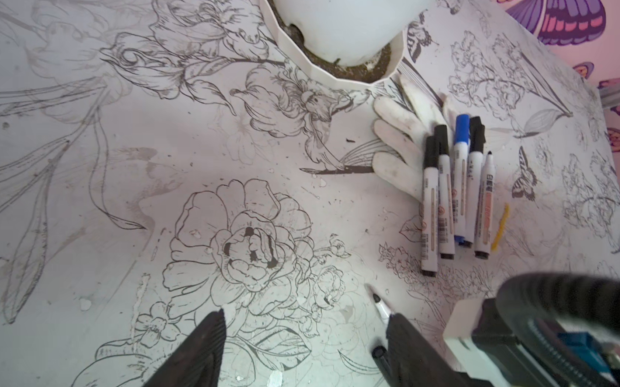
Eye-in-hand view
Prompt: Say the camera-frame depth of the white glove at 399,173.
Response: 25.5 cm

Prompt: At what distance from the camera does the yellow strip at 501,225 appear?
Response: 30.4 cm

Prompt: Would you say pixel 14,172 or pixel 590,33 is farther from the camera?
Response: Pixel 590,33

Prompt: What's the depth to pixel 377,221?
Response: 24.0 cm

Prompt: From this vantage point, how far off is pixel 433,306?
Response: 25.2 cm

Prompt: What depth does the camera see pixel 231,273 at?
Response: 17.8 cm

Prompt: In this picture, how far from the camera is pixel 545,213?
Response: 37.7 cm

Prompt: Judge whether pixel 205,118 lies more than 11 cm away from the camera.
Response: Yes

